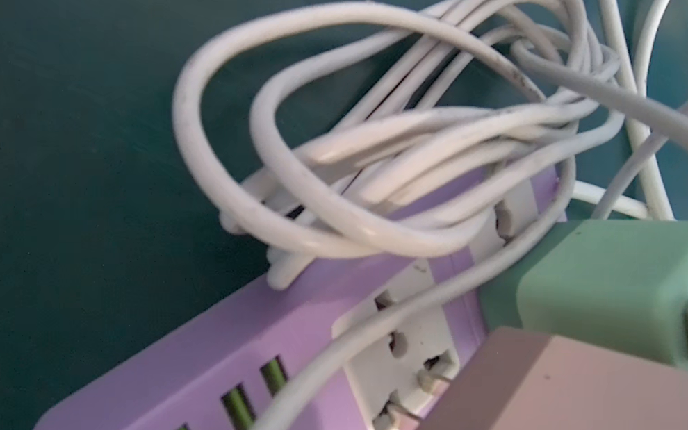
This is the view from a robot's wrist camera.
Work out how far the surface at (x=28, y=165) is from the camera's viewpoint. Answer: 93 mm
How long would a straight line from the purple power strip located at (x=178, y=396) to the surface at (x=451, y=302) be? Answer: 69 mm
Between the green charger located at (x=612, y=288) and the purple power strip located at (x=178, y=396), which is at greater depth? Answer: The green charger
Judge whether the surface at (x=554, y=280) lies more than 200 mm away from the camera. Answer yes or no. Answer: No
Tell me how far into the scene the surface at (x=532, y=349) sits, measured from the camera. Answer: 101 mm
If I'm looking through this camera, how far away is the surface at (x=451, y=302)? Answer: 121 mm
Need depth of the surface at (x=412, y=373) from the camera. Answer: 114 mm
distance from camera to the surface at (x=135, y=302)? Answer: 105 mm
